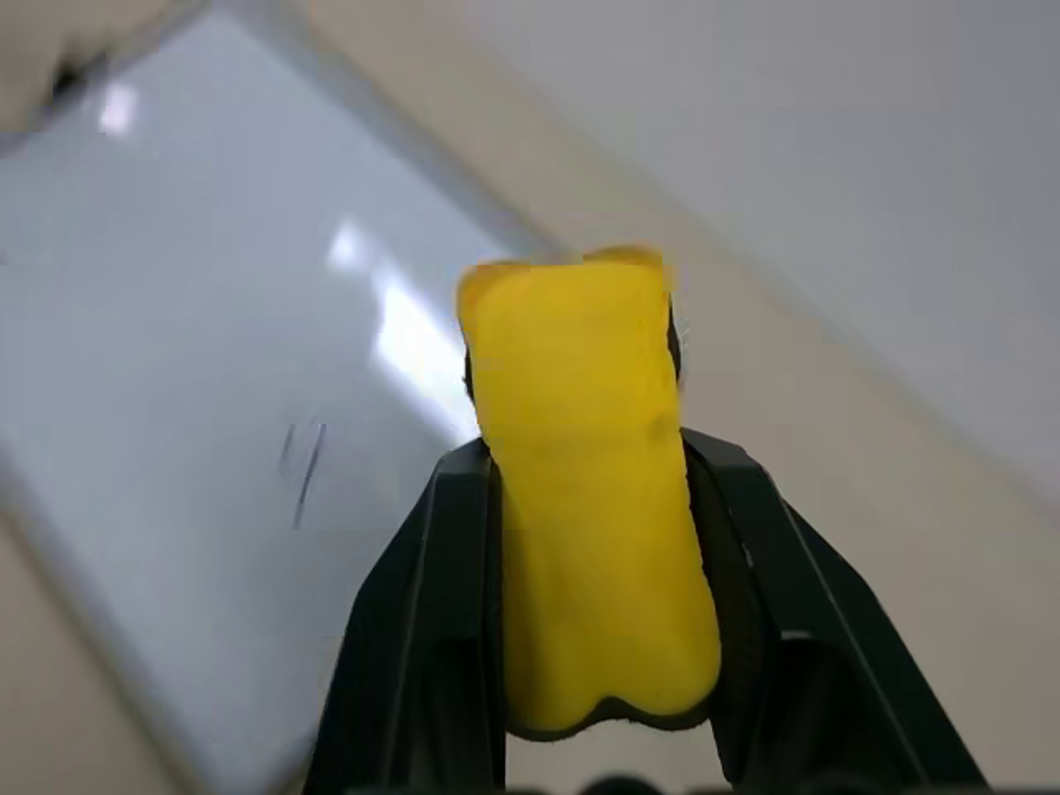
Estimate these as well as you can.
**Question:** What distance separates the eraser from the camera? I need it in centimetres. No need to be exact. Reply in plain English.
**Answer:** It's about 8cm away.

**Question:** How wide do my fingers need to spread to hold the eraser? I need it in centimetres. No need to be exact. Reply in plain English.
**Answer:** 2cm

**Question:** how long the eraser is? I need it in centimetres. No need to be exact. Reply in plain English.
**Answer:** I'd put the eraser at 5cm.

